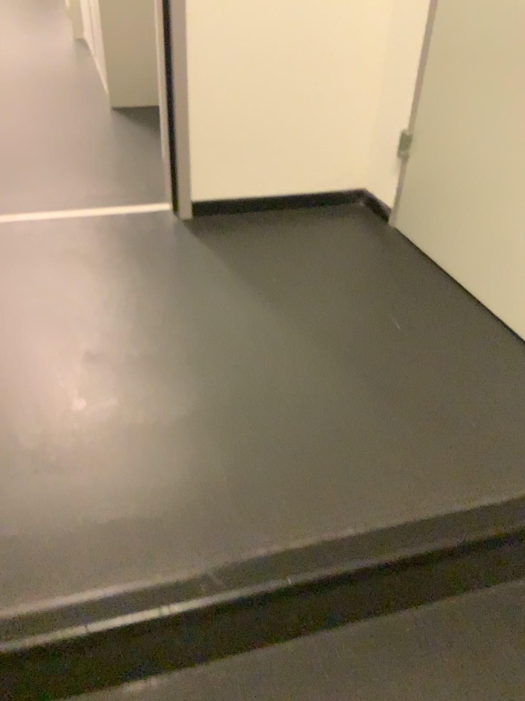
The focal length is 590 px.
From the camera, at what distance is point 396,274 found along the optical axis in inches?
61.6

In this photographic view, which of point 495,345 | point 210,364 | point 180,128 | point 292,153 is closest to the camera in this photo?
point 210,364

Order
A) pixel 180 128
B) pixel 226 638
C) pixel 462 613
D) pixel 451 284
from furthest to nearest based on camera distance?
1. pixel 180 128
2. pixel 451 284
3. pixel 462 613
4. pixel 226 638

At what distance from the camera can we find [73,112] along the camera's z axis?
2762 millimetres

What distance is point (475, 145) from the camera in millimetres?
1354

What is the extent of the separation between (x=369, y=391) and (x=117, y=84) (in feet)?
7.68

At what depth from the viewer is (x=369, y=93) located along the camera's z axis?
1744 millimetres

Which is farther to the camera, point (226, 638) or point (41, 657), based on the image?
point (226, 638)

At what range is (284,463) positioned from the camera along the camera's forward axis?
99 centimetres

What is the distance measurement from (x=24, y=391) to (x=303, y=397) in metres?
0.53

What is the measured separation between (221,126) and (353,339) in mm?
778

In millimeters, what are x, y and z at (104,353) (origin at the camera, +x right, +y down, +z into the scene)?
(-327, 21, 1221)

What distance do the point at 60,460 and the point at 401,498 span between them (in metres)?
0.56

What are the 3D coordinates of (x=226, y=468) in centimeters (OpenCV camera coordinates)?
(-6, 21, 98)

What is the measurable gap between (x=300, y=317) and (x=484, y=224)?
48 cm

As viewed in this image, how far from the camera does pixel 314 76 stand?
167 cm

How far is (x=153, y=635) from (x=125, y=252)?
105 centimetres

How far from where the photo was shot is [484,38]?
4.21ft

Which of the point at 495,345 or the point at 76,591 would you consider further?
the point at 495,345

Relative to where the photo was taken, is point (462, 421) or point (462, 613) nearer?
point (462, 613)

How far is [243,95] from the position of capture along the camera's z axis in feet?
5.38

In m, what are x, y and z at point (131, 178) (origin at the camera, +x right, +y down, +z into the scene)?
(-0.46, -0.58, 2.06)

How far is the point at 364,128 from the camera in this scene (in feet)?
5.91
